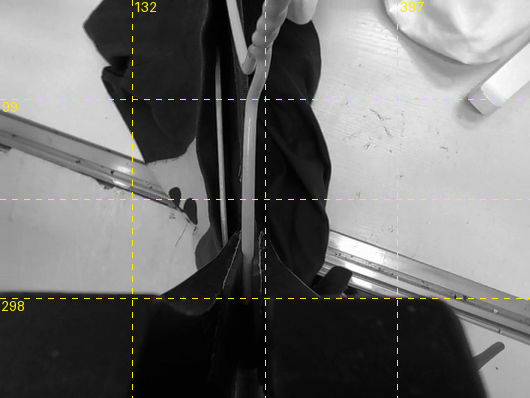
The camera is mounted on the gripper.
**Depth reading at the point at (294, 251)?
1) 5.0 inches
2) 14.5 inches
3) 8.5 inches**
2) 14.5 inches

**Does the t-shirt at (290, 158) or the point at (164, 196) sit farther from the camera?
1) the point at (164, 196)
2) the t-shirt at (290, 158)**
1) the point at (164, 196)

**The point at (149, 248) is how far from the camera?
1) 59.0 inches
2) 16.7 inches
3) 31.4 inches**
2) 16.7 inches

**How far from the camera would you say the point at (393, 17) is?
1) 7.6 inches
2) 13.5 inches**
2) 13.5 inches

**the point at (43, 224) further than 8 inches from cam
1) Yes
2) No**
1) Yes

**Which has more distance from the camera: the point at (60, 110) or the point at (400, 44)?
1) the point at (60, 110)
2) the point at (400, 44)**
1) the point at (60, 110)

